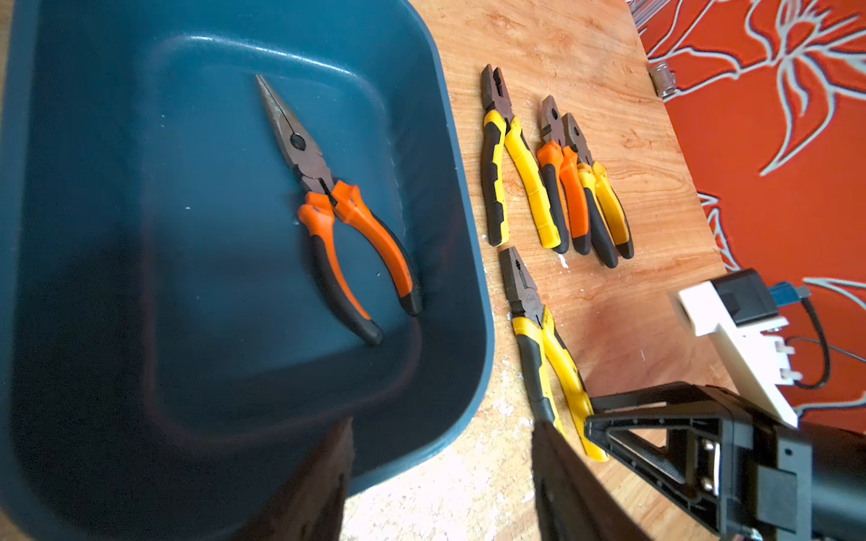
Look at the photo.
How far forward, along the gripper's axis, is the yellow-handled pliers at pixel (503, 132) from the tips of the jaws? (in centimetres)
Along where the gripper points, the separation between its tips and the yellow-handled pliers at pixel (503, 132) is 24.0 cm.

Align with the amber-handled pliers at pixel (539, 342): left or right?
Aligning the TCP with the amber-handled pliers at pixel (539, 342) requires a shift to the right.

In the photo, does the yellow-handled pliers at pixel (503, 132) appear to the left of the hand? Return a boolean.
False

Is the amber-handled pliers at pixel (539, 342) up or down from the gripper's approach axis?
For pointing at the amber-handled pliers at pixel (539, 342), the required vertical shift in the tool frame is down.

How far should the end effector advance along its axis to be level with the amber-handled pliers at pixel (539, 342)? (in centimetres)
In the pointing direction, the distance still to close between the jaws and the amber-handled pliers at pixel (539, 342) is 12.3 cm.

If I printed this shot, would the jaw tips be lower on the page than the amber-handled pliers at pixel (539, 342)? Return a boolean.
True.

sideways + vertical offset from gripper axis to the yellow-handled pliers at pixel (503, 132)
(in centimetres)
The in-plane displacement from the gripper axis to the yellow-handled pliers at pixel (503, 132) amounts to 6.3 cm to the right and 6.3 cm up.

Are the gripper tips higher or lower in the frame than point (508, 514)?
The gripper tips are higher in the frame.

